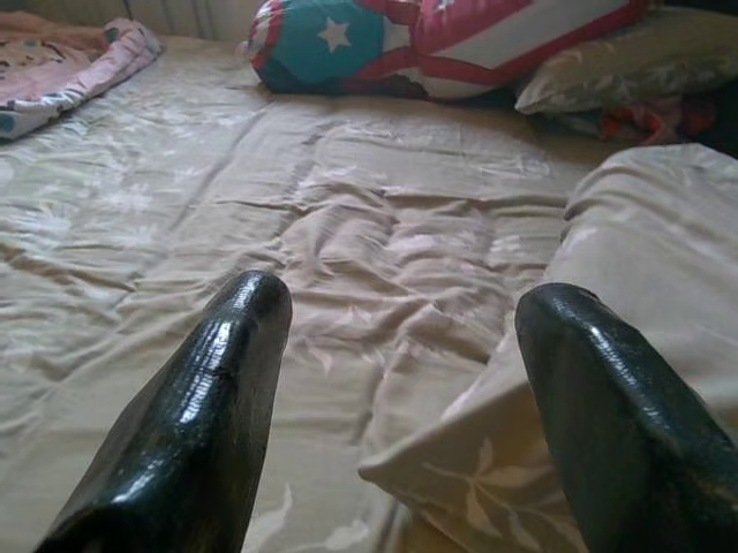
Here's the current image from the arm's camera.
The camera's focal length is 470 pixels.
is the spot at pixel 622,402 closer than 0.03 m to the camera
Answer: No
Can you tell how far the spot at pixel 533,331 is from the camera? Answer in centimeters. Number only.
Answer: 9.9
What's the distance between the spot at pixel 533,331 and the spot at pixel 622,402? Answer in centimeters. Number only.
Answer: 3.5
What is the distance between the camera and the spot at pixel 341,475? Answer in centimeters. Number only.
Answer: 36.0
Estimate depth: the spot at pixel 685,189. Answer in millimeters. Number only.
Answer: 564
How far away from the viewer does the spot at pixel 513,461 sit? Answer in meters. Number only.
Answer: 0.305
